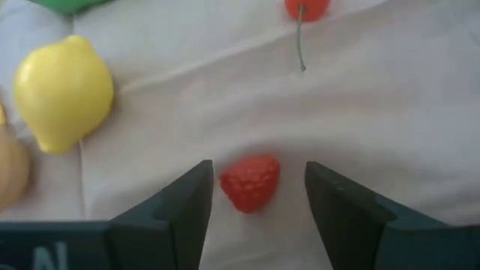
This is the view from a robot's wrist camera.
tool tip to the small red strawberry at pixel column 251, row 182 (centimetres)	0.7
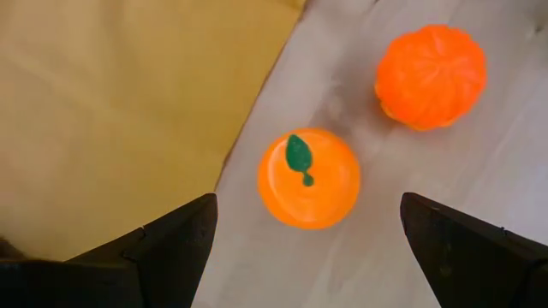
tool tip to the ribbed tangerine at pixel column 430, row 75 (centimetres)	8.3
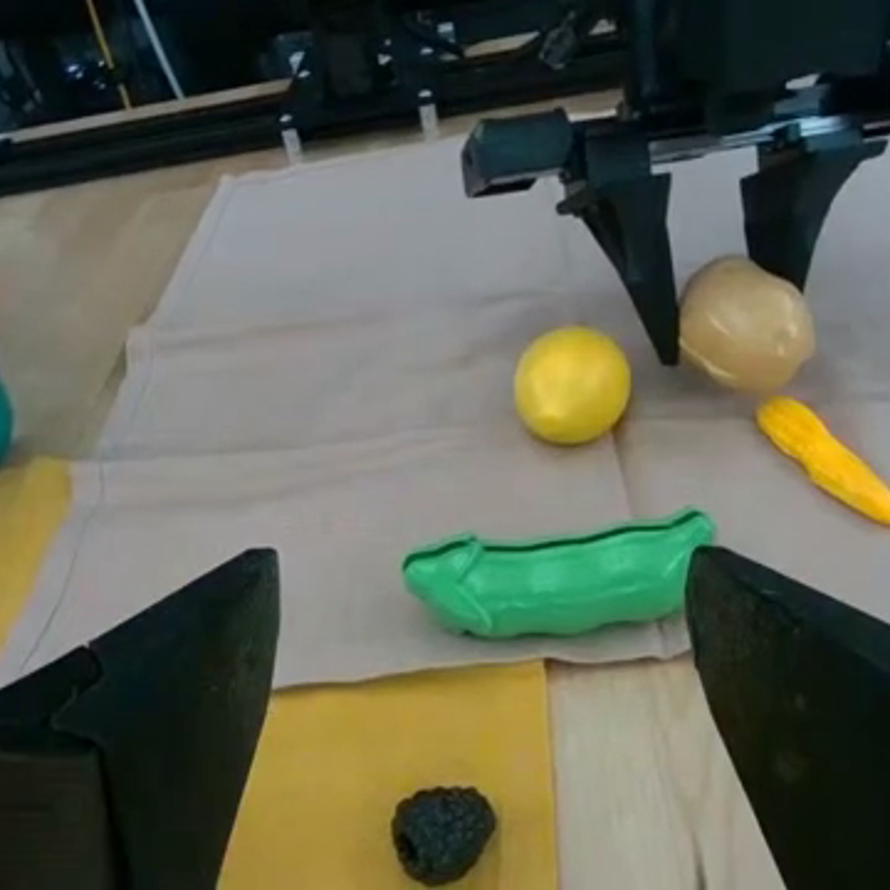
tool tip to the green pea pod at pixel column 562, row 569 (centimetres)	13.5
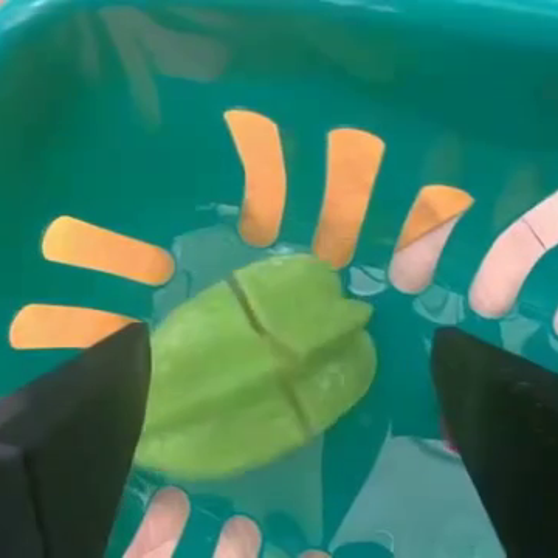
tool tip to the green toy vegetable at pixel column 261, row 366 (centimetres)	4.3
